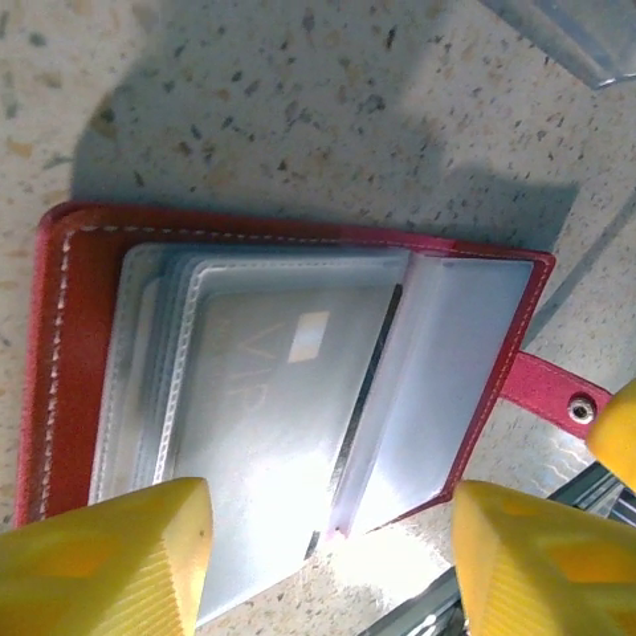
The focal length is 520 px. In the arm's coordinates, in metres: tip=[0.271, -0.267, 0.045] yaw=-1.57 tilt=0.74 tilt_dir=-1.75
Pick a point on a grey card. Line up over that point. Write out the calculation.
Grey card: at (264, 399)
Where the gripper would land: (261, 440)
Gap right in the image ≈ 0.002 m
Gap up in the image ≈ 0.011 m
Image right, in the arm's axes = (cos(yaw), sin(yaw)) = (cos(-1.57), sin(-1.57)) = (0.001, -1.000)
Image up, in the arm's axes = (-sin(yaw), cos(yaw)) = (1.000, 0.001)
Move = gap right × image right + gap up × image up = 0.002 × (0.001, -1.000) + 0.011 × (1.000, 0.001) = (0.011, -0.002) m
New position = tip + move = (0.271, -0.267) + (0.011, -0.002) = (0.282, -0.269) m
Distance to move = √(0.011² + (-0.002)²) = 0.011 m
Lined up to begin with (within 0.02 m)? 0.011 < 0.02, so yes
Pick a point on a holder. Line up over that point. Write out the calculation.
Holder: at (65, 345)
Where the gripper would land: (261, 440)
Gap right in the image ≈ -0.028 m
Gap up in the image ≈ 0.035 m
Image right, in the arm's axes = (cos(yaw), sin(yaw)) = (cos(-1.57), sin(-1.57)) = (0.001, -1.000)
Image up, in the arm's axes = (-sin(yaw), cos(yaw)) = (1.000, 0.001)
Move = gap right × image right + gap up × image up = -0.028 × (0.001, -1.000) + 0.035 × (1.000, 0.001) = (0.035, 0.028) m
New position = tip + move = (0.271, -0.267) + (0.035, 0.028) = (0.306, -0.239) m
Distance to move = √(0.035² + 0.028²) = 0.045 m
Lined up to begin with (within 0.02 m)? 0.045 ≥ 0.02, so no
